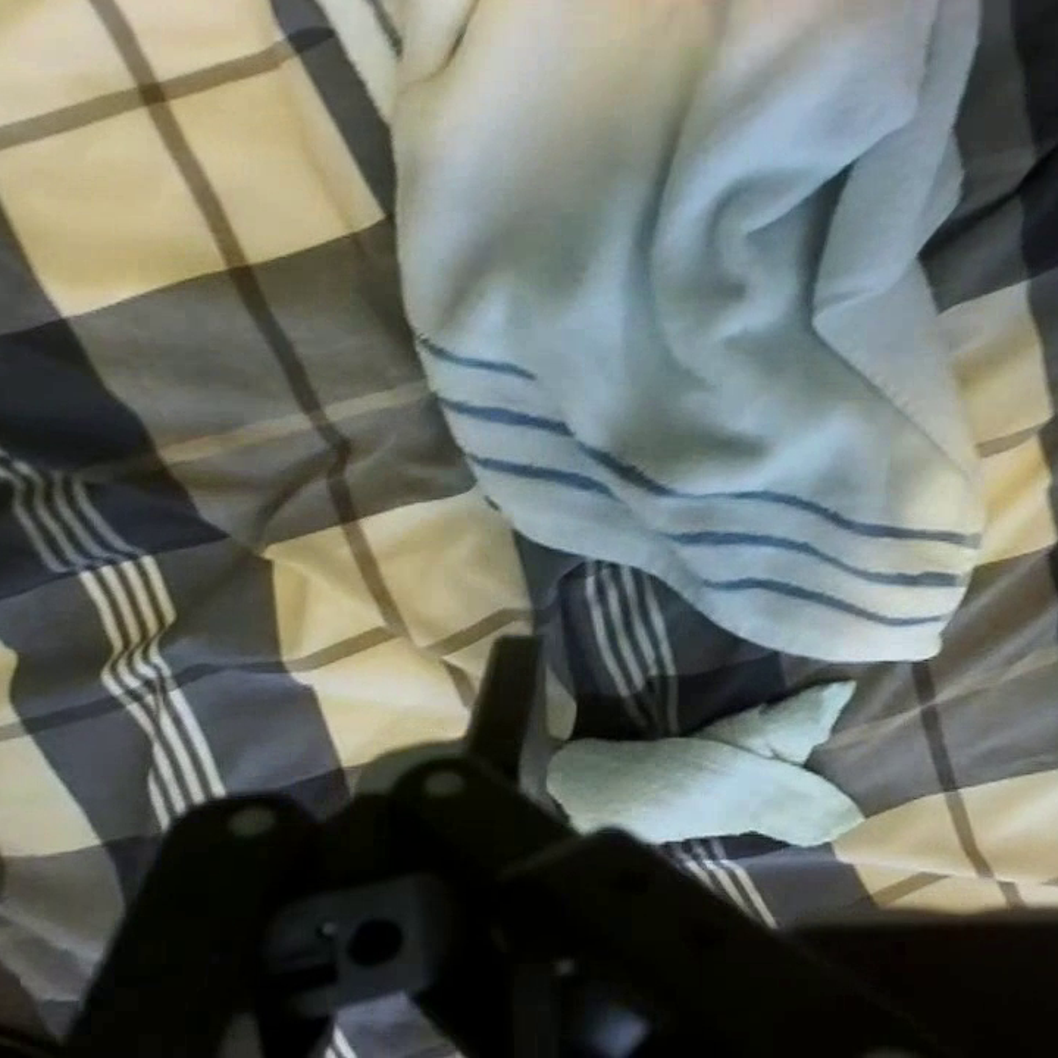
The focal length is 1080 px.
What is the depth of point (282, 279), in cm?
48.4
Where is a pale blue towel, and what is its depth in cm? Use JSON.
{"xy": [681, 174], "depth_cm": 43.3}
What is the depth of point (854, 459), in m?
0.500
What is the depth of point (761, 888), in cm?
63.3
